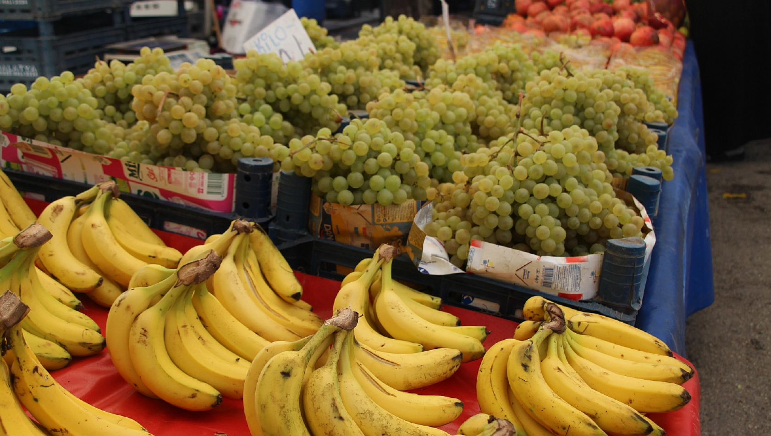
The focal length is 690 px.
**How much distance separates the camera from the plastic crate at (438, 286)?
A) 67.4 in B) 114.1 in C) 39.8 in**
C) 39.8 in

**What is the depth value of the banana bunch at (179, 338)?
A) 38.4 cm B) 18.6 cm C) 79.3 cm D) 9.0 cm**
C) 79.3 cm

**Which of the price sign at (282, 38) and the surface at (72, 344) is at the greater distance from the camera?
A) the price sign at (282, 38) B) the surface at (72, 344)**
A) the price sign at (282, 38)

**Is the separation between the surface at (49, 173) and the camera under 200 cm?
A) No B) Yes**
B) Yes

